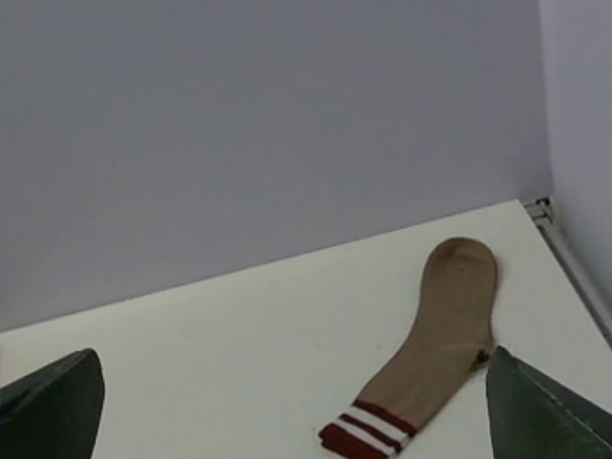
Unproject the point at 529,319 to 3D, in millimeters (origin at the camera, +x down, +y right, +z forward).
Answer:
(92, 227, 699)

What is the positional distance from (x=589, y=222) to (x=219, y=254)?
44.8 centimetres

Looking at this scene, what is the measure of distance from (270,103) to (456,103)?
0.213m

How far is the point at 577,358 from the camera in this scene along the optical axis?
2.106 feet

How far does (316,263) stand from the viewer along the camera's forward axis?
2.882 ft

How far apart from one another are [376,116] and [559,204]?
0.840 ft

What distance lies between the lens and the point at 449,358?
0.672 meters

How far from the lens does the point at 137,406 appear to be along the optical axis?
0.749m

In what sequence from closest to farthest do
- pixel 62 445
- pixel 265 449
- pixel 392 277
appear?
pixel 62 445 < pixel 265 449 < pixel 392 277

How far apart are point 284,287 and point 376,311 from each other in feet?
0.438

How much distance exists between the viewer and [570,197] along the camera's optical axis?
81.2 cm

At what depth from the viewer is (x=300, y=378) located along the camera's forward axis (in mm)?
716

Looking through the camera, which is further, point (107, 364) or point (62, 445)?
point (107, 364)

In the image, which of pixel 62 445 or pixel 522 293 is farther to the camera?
pixel 522 293

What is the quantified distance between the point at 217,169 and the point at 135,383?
26.6 cm

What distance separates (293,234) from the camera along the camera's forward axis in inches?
35.14

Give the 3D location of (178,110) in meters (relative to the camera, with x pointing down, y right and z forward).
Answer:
(-0.132, -0.142, 0.793)

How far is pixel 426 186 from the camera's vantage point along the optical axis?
86.9cm

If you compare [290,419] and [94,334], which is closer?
[290,419]

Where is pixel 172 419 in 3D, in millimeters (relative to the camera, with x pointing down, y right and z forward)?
(198, -139, 718)

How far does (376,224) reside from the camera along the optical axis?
2.928ft

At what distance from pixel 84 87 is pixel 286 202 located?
10.46 inches

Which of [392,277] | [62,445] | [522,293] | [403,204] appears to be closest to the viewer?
[62,445]
